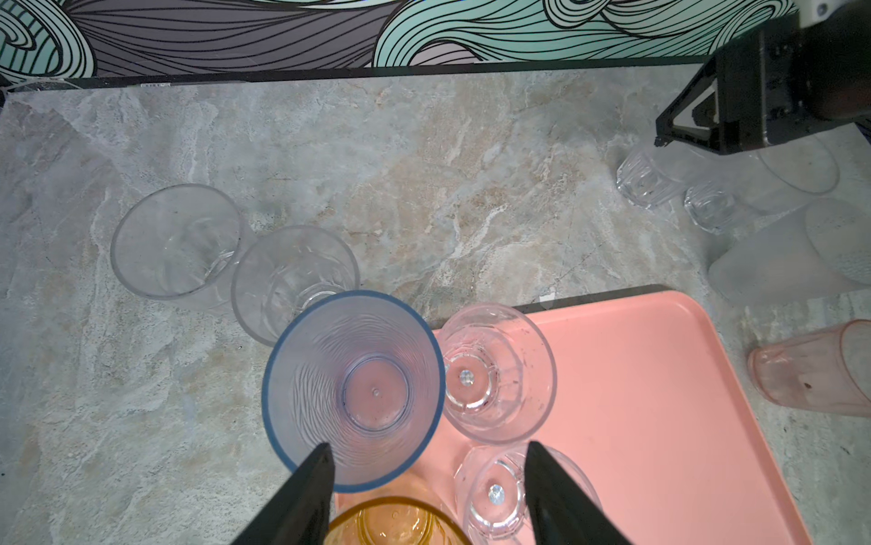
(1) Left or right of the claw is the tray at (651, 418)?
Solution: right
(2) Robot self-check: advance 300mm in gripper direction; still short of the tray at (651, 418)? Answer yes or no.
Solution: no
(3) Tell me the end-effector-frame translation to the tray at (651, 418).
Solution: right: 208mm, down: 151mm, forward: 137mm
